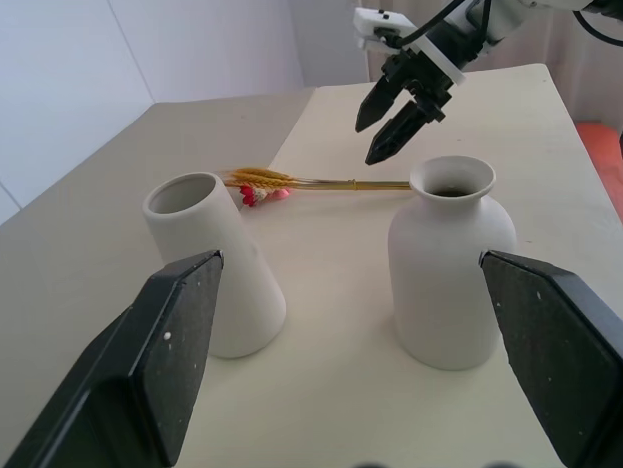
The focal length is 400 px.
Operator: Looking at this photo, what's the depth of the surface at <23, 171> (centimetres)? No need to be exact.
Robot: Roughly 64 centimetres.
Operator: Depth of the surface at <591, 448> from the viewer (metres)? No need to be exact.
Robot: It's 0.06 metres away.
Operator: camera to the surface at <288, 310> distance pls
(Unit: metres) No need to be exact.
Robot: Close to 0.35 metres.
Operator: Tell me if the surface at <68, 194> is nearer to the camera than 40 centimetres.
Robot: Nope
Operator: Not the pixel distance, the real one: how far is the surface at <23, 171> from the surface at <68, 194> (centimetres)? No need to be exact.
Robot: About 8 centimetres apart.
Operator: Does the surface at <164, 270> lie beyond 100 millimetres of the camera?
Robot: Nope
